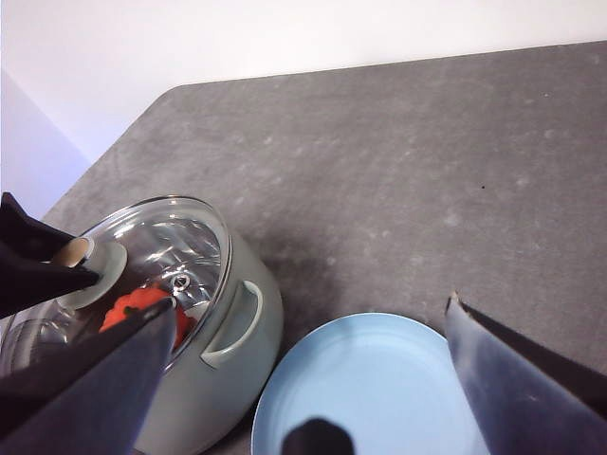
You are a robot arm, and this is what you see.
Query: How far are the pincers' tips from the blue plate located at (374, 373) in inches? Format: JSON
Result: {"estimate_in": 11.5}
